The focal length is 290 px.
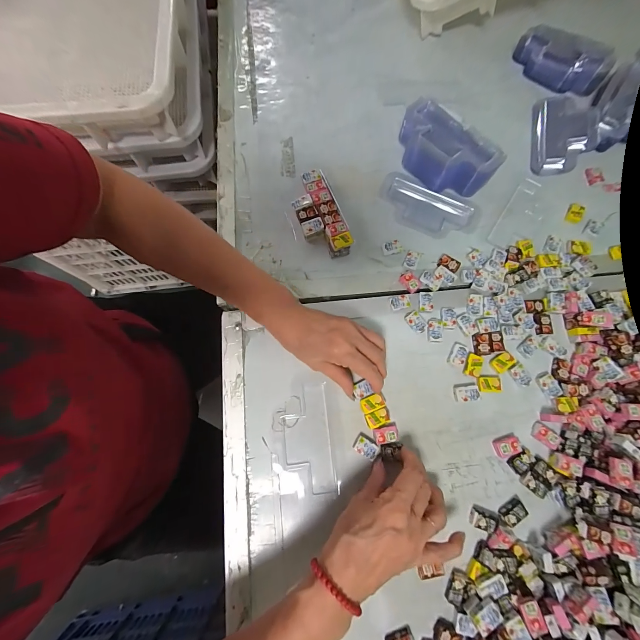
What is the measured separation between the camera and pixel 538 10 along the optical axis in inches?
20.99

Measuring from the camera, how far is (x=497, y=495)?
31.9 centimetres

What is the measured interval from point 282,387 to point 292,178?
295 millimetres

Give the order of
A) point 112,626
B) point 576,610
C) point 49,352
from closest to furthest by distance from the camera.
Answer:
point 49,352, point 576,610, point 112,626

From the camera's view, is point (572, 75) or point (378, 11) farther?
point (378, 11)

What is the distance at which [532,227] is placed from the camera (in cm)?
40.4

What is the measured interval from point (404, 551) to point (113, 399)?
0.908 feet

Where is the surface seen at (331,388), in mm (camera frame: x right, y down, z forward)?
(13, 80, 342)

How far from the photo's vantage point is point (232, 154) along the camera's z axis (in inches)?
17.09

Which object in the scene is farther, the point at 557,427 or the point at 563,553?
the point at 557,427

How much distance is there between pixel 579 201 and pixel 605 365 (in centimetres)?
23.8

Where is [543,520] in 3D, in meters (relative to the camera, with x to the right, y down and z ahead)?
(0.239, 0.215, 0.313)

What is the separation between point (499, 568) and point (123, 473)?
1.211ft

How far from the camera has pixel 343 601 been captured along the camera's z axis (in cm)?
22.2

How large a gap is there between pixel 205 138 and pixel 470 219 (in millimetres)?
500

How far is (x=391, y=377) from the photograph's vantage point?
1.151 ft

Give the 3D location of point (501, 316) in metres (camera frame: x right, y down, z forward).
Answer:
(0.223, -0.005, 0.358)

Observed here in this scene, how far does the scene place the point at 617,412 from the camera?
32.3 cm

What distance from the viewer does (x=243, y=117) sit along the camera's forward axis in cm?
45.2

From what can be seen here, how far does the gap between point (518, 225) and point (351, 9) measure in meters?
0.493

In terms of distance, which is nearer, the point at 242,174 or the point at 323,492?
the point at 323,492

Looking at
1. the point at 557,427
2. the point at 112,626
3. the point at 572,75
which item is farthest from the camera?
the point at 112,626

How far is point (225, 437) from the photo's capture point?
0.326 metres
